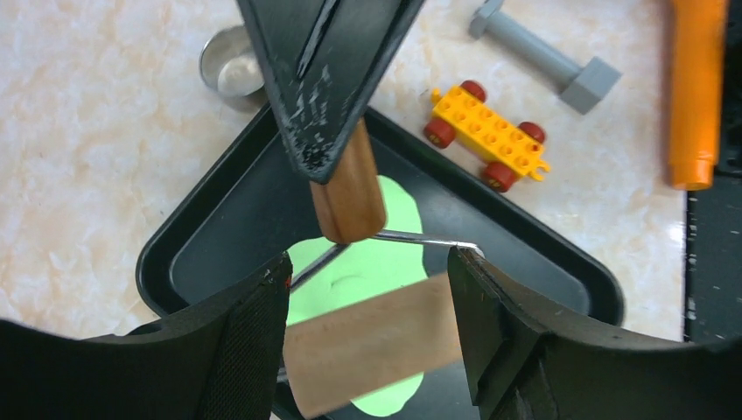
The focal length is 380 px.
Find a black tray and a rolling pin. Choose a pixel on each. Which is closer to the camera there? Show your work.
Black tray: pixel (243, 216), depth ≈ 33.4 cm
Rolling pin: pixel (385, 339), depth ≈ 15.2 cm
Compare the depths: 15.2 < 33.4
Answer: rolling pin
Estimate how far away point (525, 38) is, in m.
0.343
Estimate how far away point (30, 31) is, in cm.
37.7
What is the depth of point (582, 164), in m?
0.342
